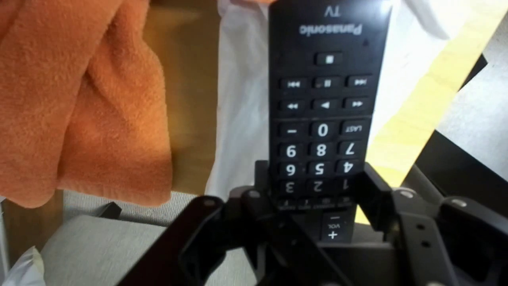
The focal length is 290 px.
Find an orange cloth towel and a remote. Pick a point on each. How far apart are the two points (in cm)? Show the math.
Orange cloth towel: at (85, 137), depth ~ 19.3 cm
Remote: at (328, 33), depth ~ 11.7 cm
Gap across the image ~ 14.8 cm
Depth gap = 19.3 - 11.7 = 7.6 cm
Straight-line distance = sqrt(gap across the image**2 + depth gap**2) = sqrt(14.8**2 + 7.6**2) = 16.6 cm
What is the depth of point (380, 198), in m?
0.13
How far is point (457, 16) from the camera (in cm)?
18.0
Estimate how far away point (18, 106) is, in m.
0.14
